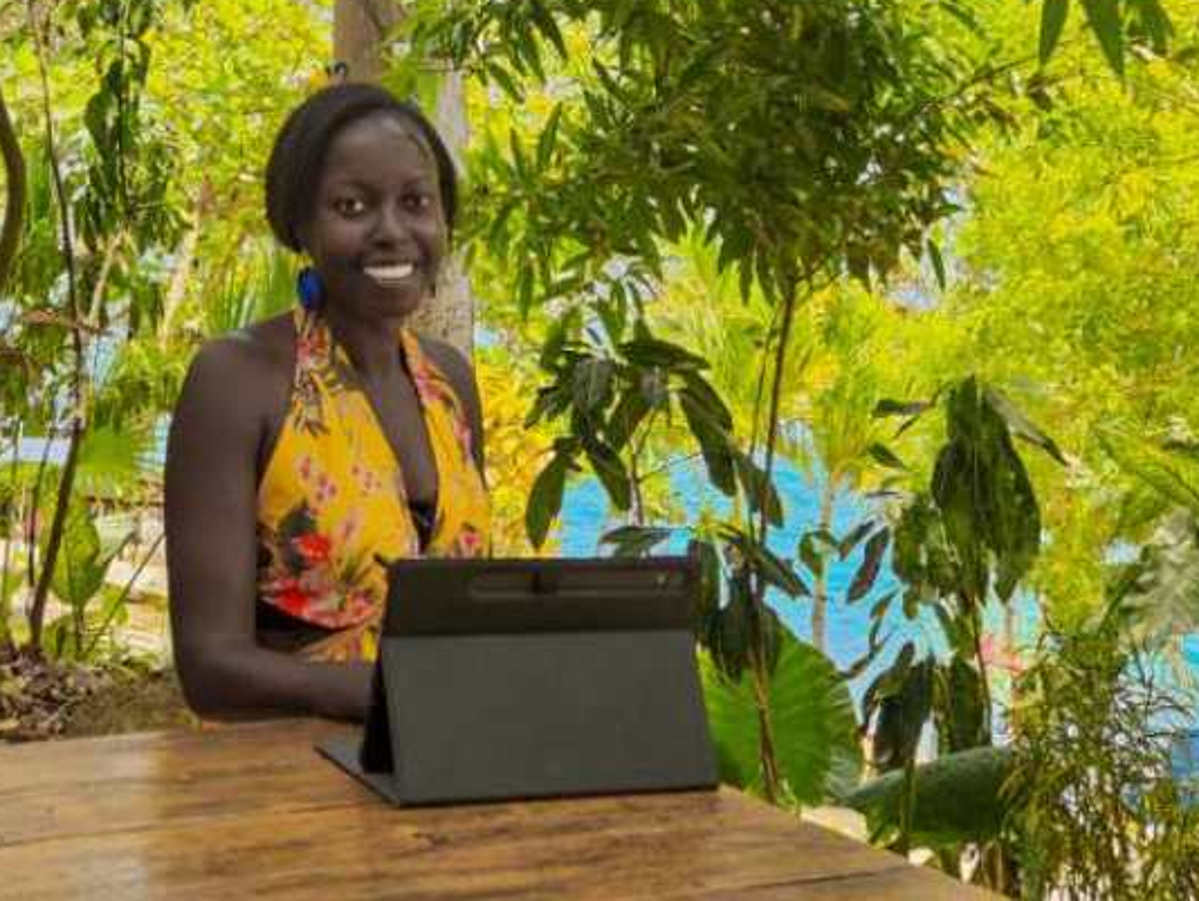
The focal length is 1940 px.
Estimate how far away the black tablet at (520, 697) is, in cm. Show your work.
Endpoints: (322, 744), (713, 742)
Actual span ≈ 31.7 cm
Span in pixels = √((713 − 322)² + (744 − 742)²) = 391 px
Depth = focal length × actual span / span in pixels = 1940 × 31.7 / 391 = 157.3 cm
